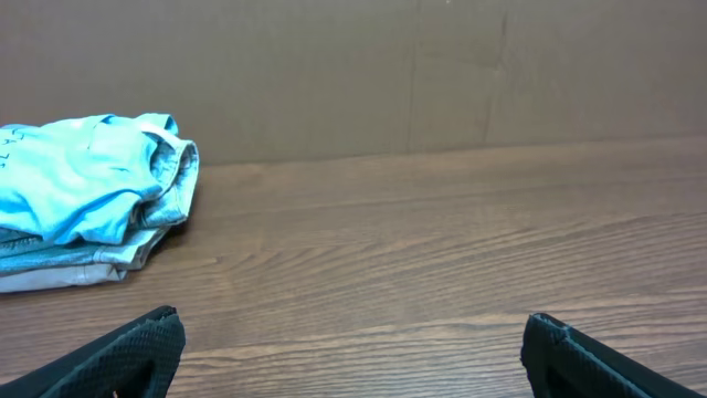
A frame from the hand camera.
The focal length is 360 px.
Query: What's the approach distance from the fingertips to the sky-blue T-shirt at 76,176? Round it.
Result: approx. 26 cm
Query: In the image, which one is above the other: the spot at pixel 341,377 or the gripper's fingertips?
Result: the gripper's fingertips
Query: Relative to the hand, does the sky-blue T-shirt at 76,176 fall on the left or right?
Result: left
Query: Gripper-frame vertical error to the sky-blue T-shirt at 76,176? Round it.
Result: 6 cm down
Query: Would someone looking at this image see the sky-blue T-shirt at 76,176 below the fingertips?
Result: no
